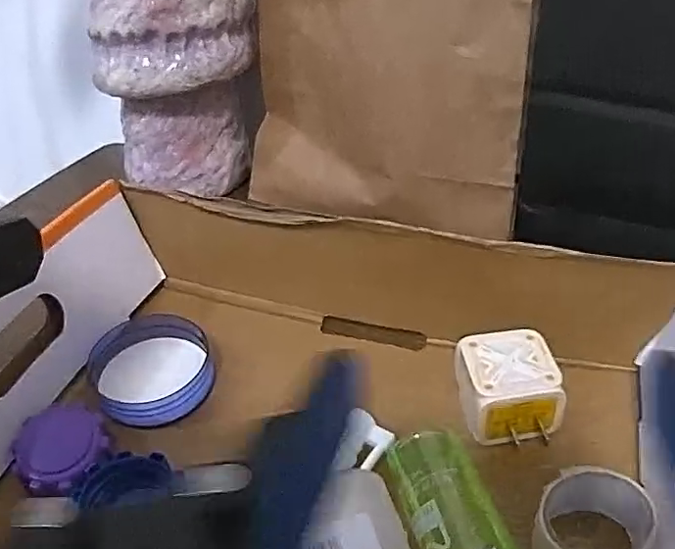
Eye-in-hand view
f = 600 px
I'd like the distance from the camera to the green spray bottle at (469, 529). [cm] Format: JSON
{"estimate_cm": 19.2}
Say how far the purple cap at (58, 446) is from the blue-rimmed white lid at (151, 370). [cm] Format: JSON
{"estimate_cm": 7.3}
What's the distance from my viewpoint to the purple cap at (58, 446)? [cm] Format: JSON
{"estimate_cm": 24.5}
Which has the lower depth value, the open cardboard box at (415, 240) or the tape roll at (597, 524)? Format: JSON
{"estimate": "tape roll"}
distance camera the blue-rimmed white lid at (151, 370)
[cm] Format: JSON
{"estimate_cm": 30.5}
Not the pixel distance, the real one: how far is the green spray bottle at (469, 529) from the open cardboard box at (415, 240)? [cm] Format: JSON
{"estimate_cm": 14.0}
Which is further off, the spot at pixel (179, 457) or the spot at pixel (455, 22)? Format: JSON
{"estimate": "spot at pixel (455, 22)"}
Which is closer to the camera if you compare the spot at pixel (333, 298) and the spot at pixel (569, 82)? Format: JSON
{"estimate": "spot at pixel (569, 82)"}
